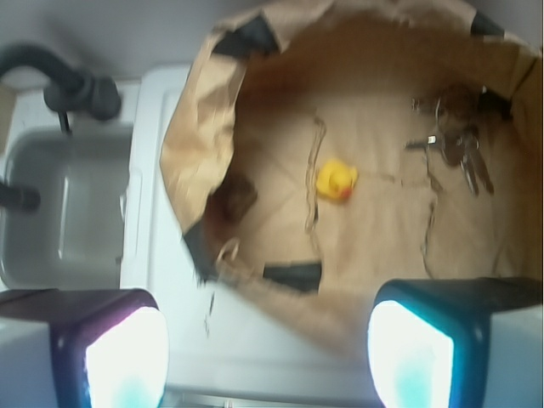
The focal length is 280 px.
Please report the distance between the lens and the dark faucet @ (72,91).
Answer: Its depth is about 260 mm.
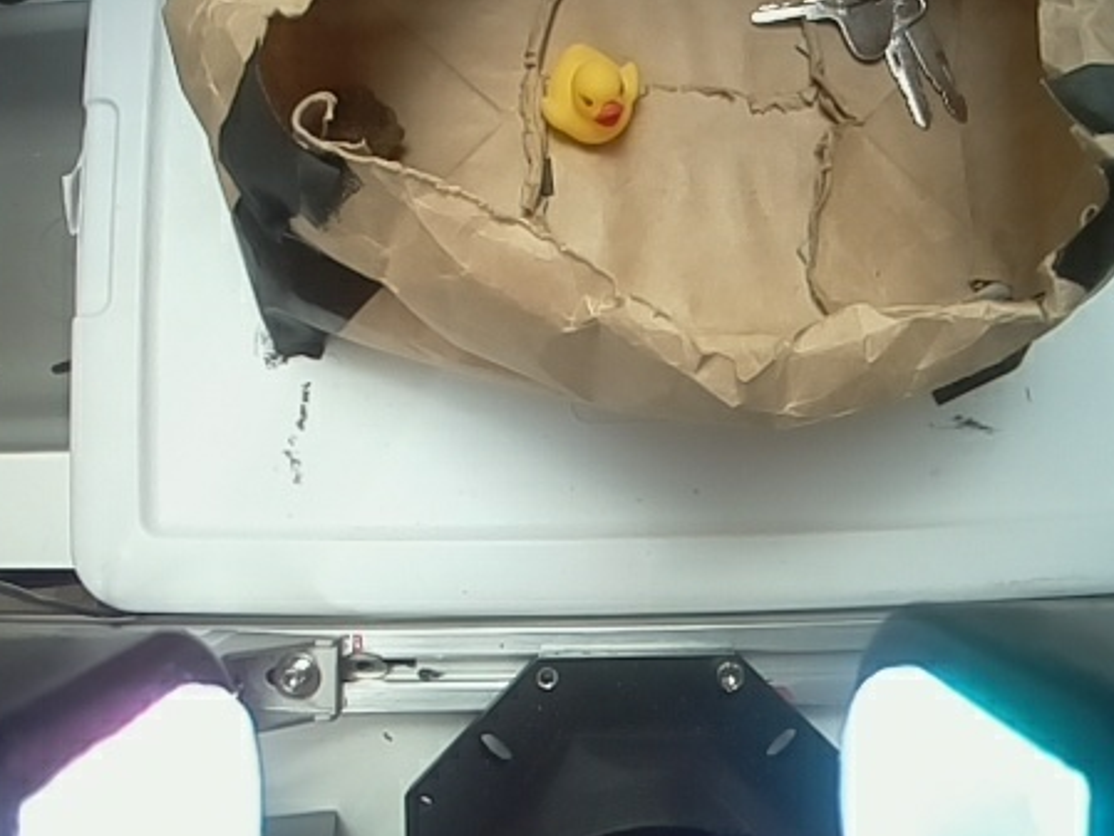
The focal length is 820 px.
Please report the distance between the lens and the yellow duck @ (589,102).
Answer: Its depth is about 275 mm.
